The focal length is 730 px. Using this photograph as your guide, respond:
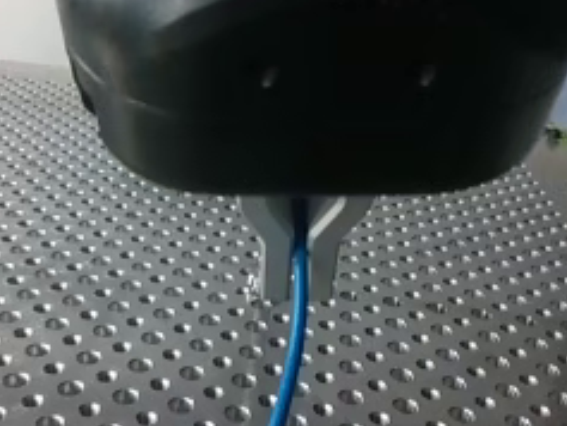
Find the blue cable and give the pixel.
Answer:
[281, 391]

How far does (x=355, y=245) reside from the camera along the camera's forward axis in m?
0.398

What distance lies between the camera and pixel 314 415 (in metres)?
0.254

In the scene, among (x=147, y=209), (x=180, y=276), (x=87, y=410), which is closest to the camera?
(x=87, y=410)

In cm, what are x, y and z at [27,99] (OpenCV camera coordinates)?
(-21.2, -9.4, 59.9)

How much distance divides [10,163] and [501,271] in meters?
0.301

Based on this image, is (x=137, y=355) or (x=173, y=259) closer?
(x=137, y=355)

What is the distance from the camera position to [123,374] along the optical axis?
0.263 metres

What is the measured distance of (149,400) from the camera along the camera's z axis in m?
0.251

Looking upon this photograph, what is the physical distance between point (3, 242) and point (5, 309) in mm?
67

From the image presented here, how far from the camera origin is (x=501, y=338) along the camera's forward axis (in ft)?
1.051

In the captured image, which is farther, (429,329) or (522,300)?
(522,300)

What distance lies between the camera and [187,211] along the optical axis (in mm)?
414

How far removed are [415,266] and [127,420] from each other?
189 millimetres

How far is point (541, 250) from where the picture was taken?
0.420 metres

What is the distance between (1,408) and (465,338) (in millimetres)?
191

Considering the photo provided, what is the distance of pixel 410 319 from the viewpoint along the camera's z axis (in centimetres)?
32.6

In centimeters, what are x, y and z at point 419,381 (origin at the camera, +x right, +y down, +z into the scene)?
(5.3, 6.5, 28.1)
